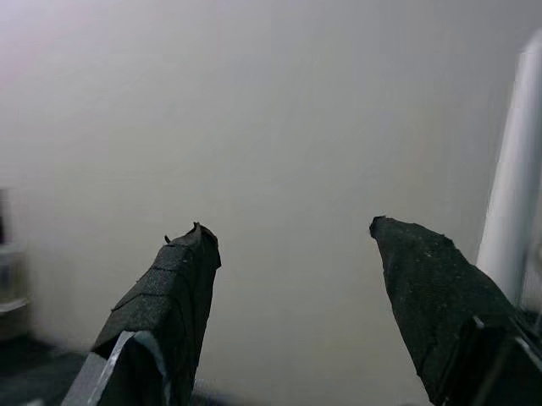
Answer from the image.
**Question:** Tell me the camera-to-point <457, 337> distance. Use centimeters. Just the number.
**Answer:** 6.5

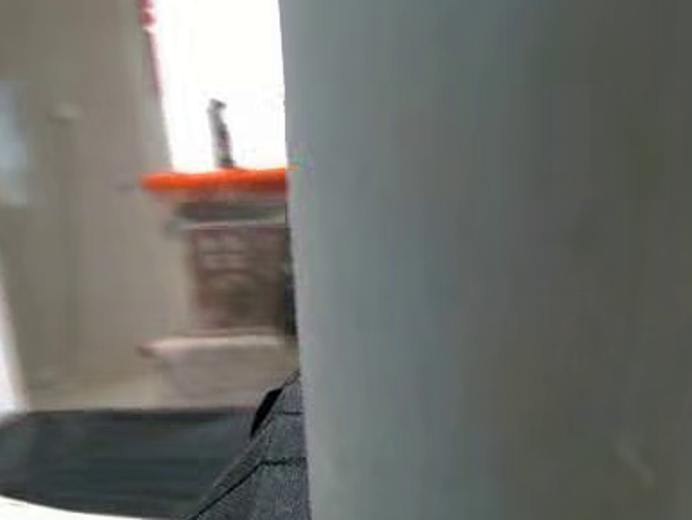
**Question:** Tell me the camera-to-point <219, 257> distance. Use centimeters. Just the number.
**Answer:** 116.8

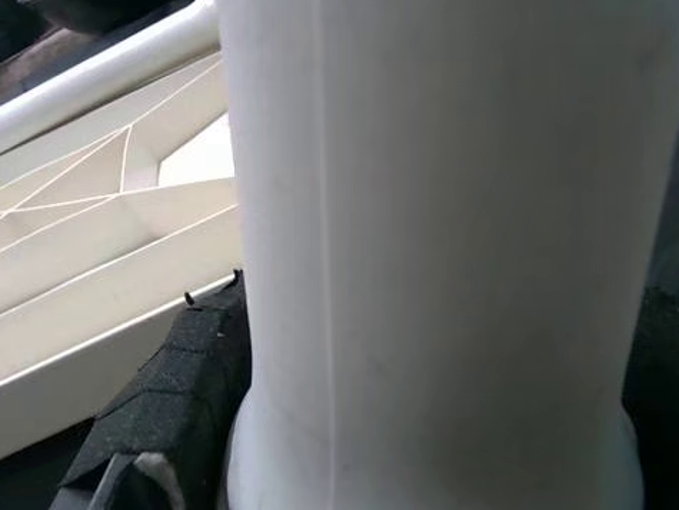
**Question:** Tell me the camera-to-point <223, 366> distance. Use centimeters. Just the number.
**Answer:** 7.4

